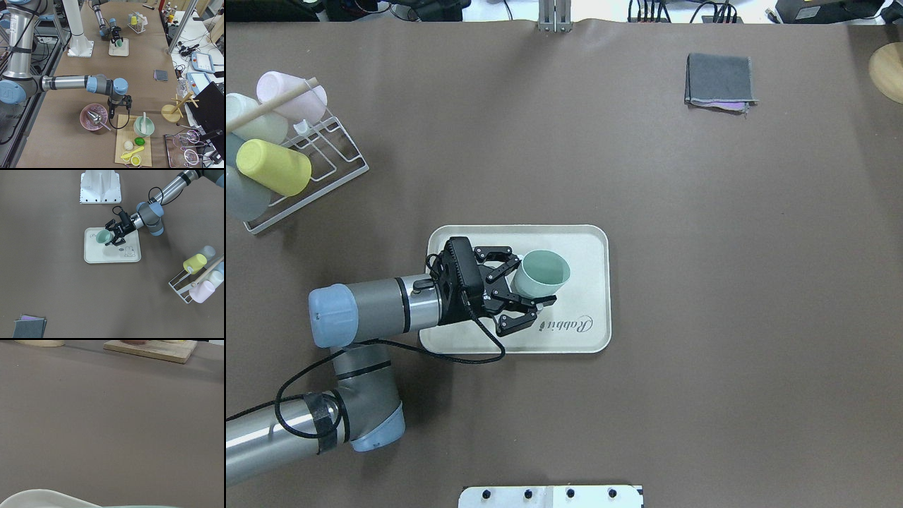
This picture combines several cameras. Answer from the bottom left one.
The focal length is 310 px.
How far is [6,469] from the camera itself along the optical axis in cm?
31.4

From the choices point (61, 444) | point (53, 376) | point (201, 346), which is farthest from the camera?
point (201, 346)

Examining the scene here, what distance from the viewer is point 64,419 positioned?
1.442 feet

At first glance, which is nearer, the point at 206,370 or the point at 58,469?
the point at 58,469

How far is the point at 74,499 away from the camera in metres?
0.269

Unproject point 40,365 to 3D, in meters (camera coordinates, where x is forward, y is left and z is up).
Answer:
(0.662, 0.155, 0.126)

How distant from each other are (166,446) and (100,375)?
297 millimetres

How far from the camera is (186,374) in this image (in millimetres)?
750

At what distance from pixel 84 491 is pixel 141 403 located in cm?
27.0

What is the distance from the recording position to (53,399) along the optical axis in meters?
0.504

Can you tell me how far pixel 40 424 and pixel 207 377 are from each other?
1.567 ft

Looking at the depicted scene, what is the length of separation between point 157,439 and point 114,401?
0.434ft

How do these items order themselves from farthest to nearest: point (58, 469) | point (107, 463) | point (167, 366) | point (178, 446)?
1. point (167, 366)
2. point (178, 446)
3. point (107, 463)
4. point (58, 469)

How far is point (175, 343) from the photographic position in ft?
3.374

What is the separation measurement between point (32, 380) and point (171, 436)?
0.286m

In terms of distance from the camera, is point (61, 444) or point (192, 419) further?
point (192, 419)

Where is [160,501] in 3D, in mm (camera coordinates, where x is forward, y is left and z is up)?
(304, -48, -76)

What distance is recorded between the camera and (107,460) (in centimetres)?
35.8

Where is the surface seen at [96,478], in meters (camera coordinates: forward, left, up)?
(0.322, 0.016, -0.057)

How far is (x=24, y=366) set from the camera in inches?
25.50

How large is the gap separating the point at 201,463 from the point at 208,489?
5.1cm

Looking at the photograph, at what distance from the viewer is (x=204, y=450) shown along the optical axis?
410 millimetres

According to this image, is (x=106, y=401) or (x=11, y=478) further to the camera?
(x=106, y=401)
